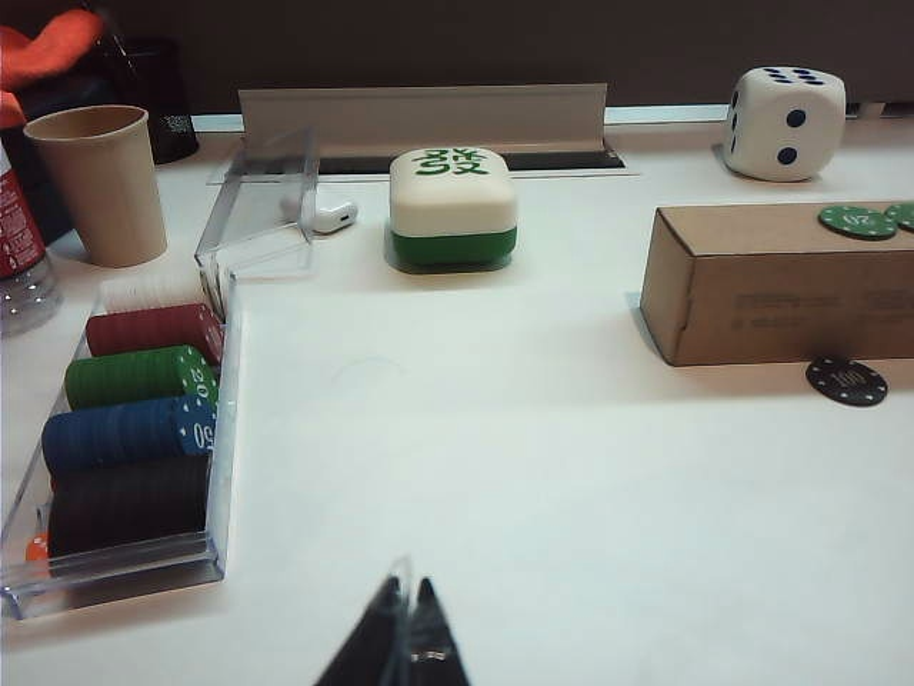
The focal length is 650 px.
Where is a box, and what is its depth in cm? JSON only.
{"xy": [771, 286], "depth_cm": 33.2}
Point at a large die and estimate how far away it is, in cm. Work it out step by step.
Pixel: (784, 122)
Edge pixels: (773, 182), (796, 66)
Apparent size = √((796 - 773)² + (182 - 66)²) = 118 px
Real size ≈ 10.5 cm
Distance = focal length · real size / apparent size = 650 · 10.5 / 118 = 57.8 cm
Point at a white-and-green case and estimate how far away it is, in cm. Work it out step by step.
Pixel: (452, 209)
Edge pixels: (390, 210), (517, 210)
Apparent size = 517 - 390 = 127 px
Real size ≈ 8.3 cm
Distance = focal length · real size / apparent size = 650 · 8.3 / 127 = 42.5 cm
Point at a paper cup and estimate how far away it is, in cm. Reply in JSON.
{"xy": [100, 177], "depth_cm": 41.5}
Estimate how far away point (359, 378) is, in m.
0.35
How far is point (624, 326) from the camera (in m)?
0.39
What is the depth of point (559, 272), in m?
0.44
